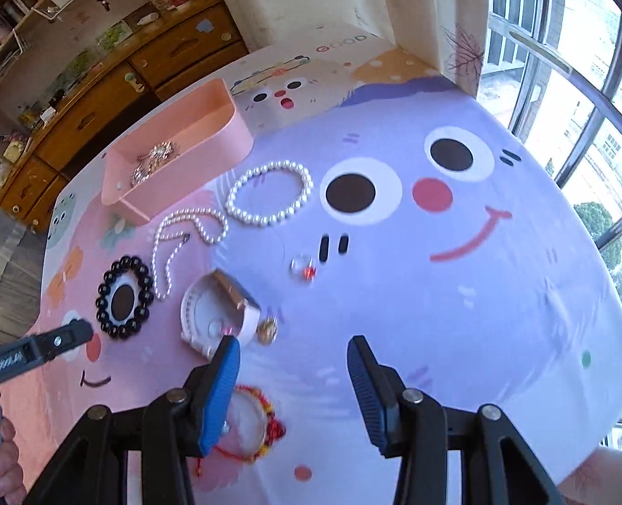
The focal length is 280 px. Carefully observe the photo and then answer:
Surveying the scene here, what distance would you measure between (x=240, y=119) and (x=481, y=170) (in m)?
0.223

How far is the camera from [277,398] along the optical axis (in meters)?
0.169

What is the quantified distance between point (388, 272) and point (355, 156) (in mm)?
109

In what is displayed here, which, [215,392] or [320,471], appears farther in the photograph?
[320,471]

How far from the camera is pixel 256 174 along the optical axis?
0.246 m

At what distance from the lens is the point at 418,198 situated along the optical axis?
0.203 meters

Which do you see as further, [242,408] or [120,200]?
[120,200]

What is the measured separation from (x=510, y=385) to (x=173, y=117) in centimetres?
43.3

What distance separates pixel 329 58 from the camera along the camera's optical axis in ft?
1.024

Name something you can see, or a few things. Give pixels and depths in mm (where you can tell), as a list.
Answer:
- pink tray [218, 137]: 225 mm
- white watch [214, 315]: 203 mm
- wooden dresser [109, 89]: 596 mm
- small ring [304, 265]
- red cord bracelet [272, 422]
- gold trinket [266, 332]: 184 mm

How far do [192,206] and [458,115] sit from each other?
28.2cm

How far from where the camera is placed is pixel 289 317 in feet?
0.624

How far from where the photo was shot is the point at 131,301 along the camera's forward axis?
231 millimetres

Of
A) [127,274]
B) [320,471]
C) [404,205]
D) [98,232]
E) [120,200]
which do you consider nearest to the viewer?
[320,471]

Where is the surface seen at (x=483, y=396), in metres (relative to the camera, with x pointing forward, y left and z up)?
(0.138, -0.115, -0.091)

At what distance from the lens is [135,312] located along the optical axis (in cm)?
21.0

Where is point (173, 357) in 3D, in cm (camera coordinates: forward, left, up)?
(19.8, 11.2, -8.5)

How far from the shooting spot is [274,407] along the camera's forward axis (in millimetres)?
167
